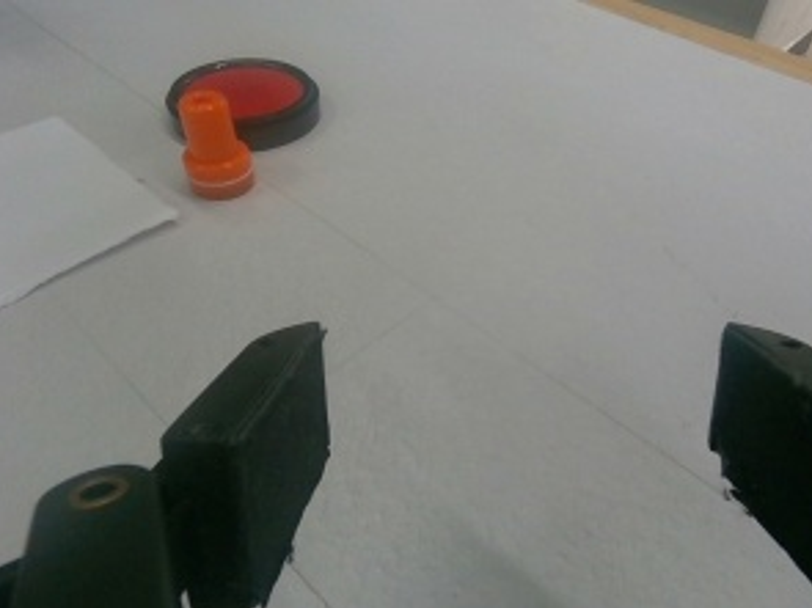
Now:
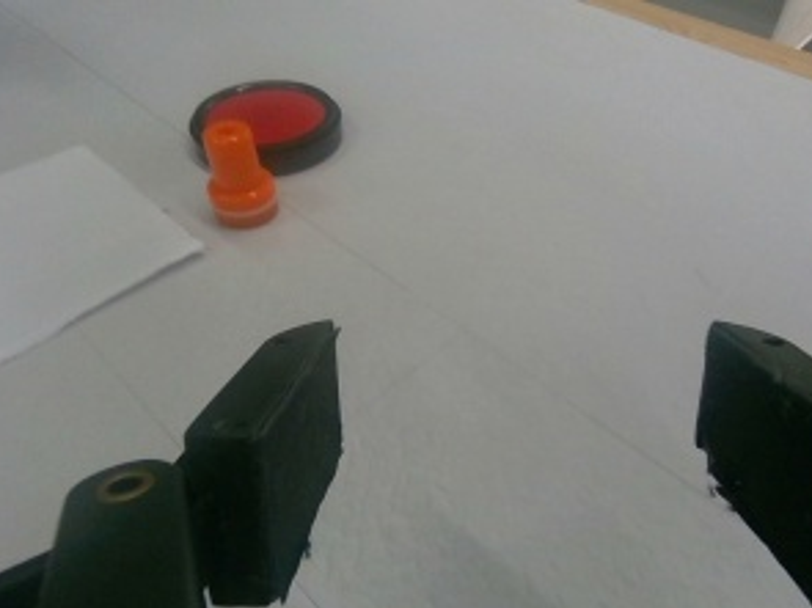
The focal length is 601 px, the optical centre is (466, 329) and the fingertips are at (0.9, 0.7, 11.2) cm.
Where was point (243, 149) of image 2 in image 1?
[219, 119]
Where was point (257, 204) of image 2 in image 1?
[233, 177]
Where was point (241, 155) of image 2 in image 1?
[217, 129]
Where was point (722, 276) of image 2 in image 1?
[708, 265]
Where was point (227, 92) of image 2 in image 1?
[204, 68]
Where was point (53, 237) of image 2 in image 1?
[25, 203]
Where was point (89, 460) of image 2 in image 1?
[58, 419]
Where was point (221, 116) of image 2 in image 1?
[198, 91]
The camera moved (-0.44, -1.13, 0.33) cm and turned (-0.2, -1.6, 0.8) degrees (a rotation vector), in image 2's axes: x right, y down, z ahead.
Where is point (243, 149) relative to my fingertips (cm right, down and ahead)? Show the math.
Same point in image 1: (219, 119)
Lens distortion: small
Corrected for the turn = (219, 119) rotated by (0.2, 1.6, -0.8) degrees = (235, 122)
Disparity in y = 122 - 149 = -27 px
Pixels from centre = 122 - 329 = -207 px
Depth = (focal length · move down - pixels from centre · move ahead) / disparity = (601 · (-1.13) - (-207) · 0.33) / (-27) = (-679.13 - (-68.31)) / (-27) = -610.82 / (-27) = 22.6 cm
Right of the camera = (x - centre x) · depth / focal length = (243 - 466) · 22.6 / 601 = -8.4 cm
Down from the camera = (y - centre y) · depth / focal length = (149 - 329) · 22.6 / 601 = -6.8 cm
From the fingertips = (right, down, depth) - fingertips = (-8.4, -6.8, 22.6) - (0.9, 0.7, 11.2) = (-9.3, -7.5, 11.4) cm
Between the fingers? no
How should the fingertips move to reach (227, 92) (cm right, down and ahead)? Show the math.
Same point in image 1: (204, 68)
Lens distortion: small
Corrected for the turn = (204, 68) rotated by (0.2, 1.6, -0.8) degrees = (220, 72)
Disparity in y = 72 - 92 = -20 px
Pixels from centre = 72 - 329 = -257 px
Depth = (focal length · move down - pixels from centre · move ahead) / disparity = (601 · (-1.13) - (-257) · 0.33) / (-20) = (-679.13 - (-84.81)) / (-20) = -594.32 / (-20) = 29.7 cm
Right of the camera = (x - centre x) · depth / focal length = (227 - 466) · 29.7 / 601 = -11.8 cm
Down from the camera = (y - centre y) · depth / focal length = (92 - 329) · 29.7 / 601 = -11.7 cm
From the fingertips = (right, down, depth) - fingertips = (-11.8, -11.7, 29.7) - (0.9, 0.7, 11.2) = (-12.7, -12.4, 18.5) cm
Between the fingers? no
